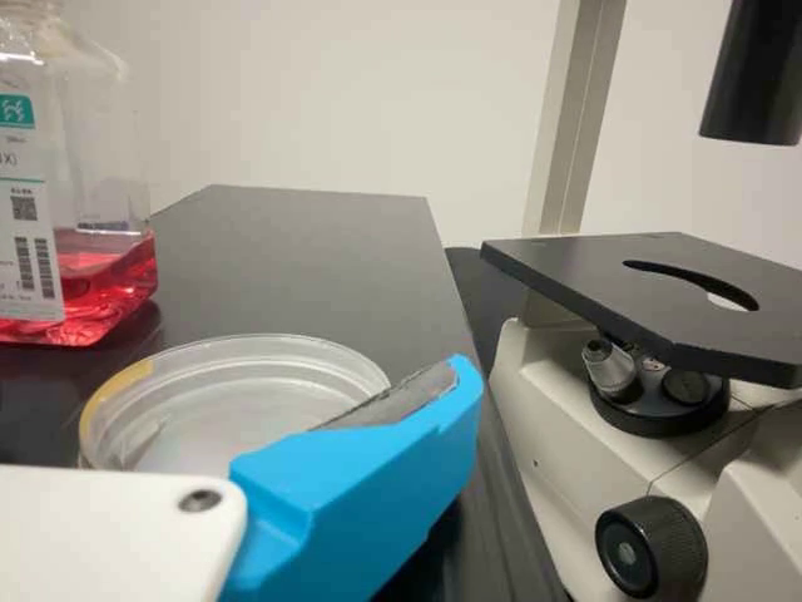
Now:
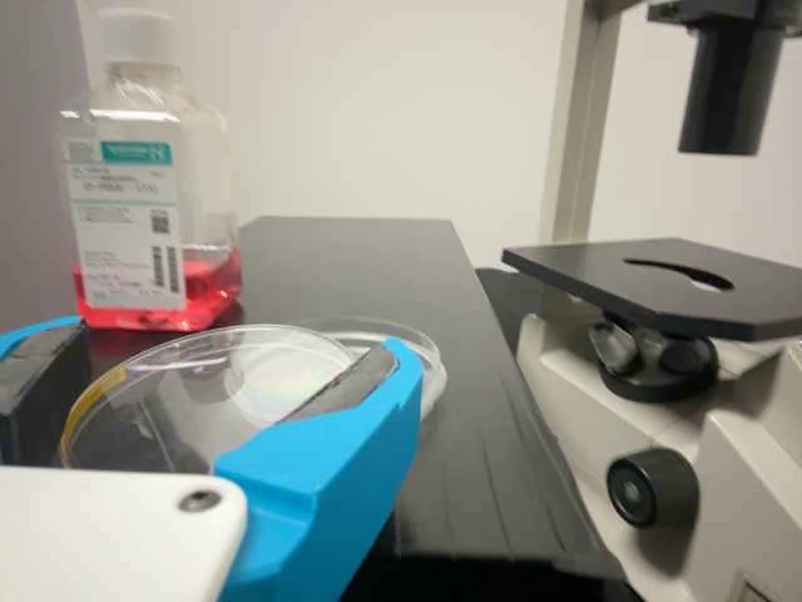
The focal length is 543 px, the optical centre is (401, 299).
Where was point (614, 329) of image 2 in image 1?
[612, 349]
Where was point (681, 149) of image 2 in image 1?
[702, 134]
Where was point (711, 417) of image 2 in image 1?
[727, 470]
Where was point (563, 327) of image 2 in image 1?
[549, 336]
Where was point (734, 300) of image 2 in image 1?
[766, 330]
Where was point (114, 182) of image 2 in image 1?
out of view
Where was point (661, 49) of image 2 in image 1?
[658, 20]
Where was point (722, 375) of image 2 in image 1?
[734, 405]
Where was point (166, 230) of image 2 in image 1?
[33, 215]
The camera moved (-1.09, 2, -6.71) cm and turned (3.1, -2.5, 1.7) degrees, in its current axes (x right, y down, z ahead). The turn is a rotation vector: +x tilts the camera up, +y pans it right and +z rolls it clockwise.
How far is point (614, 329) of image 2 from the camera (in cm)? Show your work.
Match in image 1: (612, 349)
Lens distortion: small
Without the rotation = (612, 349) rotated by (-3.1, 2.5, -1.7) degrees = (643, 373)
Parallax in y = 373 - 329 = 44 px
Pixels from centre = 373 - 299 = 74 px
Depth = (focal length · move down - pixels from centre · move ahead) / parallax = (543 · 2 - 74 · (-6.71)) / 44 = (1086 - (-496.54)) / 44 = 1582.54 / 44 = 36.0 cm
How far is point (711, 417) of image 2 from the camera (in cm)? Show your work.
Match in image 1: (727, 470)
Lens distortion: small
Without the rotation = (727, 470) rotated by (-3.1, 2.5, -1.7) degrees = (772, 498)
Parallax in y = 498 - 417 = 81 px
Pixels from centre = 498 - 299 = 199 px
Depth = (focal length · move down - pixels from centre · move ahead) / parallax = (543 · 2 - 199 · (-6.71)) / 81 = (1086 - (-1335.29)) / 81 = 2421.29 / 81 = 29.9 cm
